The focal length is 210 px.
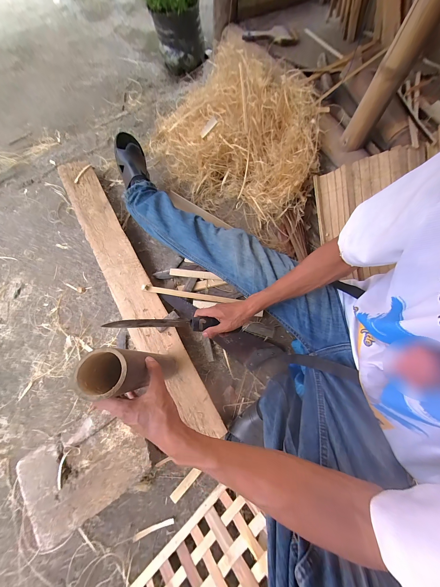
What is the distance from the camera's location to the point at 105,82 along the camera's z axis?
1.068 m

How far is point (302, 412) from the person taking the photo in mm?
379

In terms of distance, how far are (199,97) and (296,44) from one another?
1.344ft

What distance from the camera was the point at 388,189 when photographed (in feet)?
1.061

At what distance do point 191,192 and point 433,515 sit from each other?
93.6cm

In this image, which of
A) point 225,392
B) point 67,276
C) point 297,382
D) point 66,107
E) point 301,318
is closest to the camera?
point 301,318

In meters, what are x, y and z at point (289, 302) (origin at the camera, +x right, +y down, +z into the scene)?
(0.162, 0.021, 0.486)

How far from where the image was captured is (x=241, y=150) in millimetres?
703

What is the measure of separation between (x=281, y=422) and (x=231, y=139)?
0.851m

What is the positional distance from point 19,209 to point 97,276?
445 mm

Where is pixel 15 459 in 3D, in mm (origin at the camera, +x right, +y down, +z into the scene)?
(-571, 462, 579)

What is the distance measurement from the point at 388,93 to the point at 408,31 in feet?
0.337

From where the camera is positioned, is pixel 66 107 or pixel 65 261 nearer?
pixel 65 261

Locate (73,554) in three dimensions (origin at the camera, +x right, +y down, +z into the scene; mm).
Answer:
(-367, 652, 520)

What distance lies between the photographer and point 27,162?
869 millimetres

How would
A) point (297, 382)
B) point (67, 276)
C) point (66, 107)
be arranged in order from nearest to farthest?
point (297, 382)
point (67, 276)
point (66, 107)

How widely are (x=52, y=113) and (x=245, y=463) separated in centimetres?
158.9

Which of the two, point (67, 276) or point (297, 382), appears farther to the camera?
point (67, 276)

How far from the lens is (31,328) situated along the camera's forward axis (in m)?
0.686

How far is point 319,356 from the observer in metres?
0.418

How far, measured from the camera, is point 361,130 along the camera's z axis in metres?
0.590

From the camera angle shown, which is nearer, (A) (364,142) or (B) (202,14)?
(A) (364,142)

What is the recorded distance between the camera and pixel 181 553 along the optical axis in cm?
50.5
